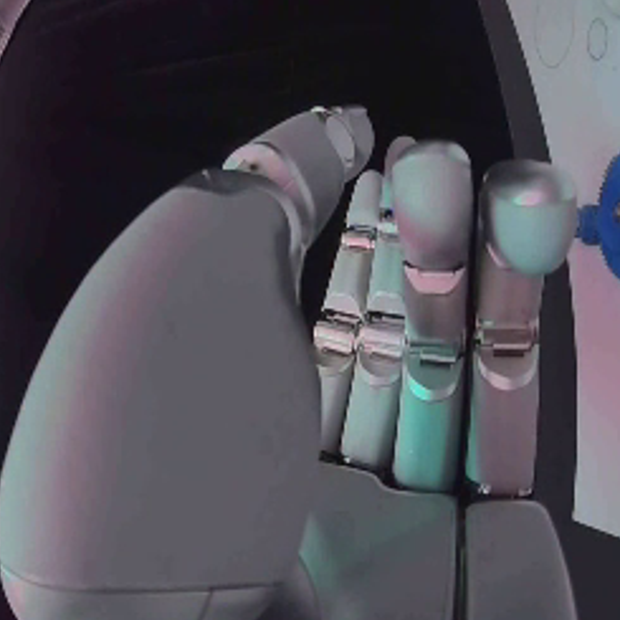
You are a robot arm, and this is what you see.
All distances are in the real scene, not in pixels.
The segment joining point column 494, row 142 and point column 175, row 1 has a length of 939 millimetres.
The segment joining point column 525, row 29 and point column 461, row 6 has a length of 621 millimetres.
The segment joining point column 545, row 8 and point column 41, row 67 has a length of 1451 millimetres.
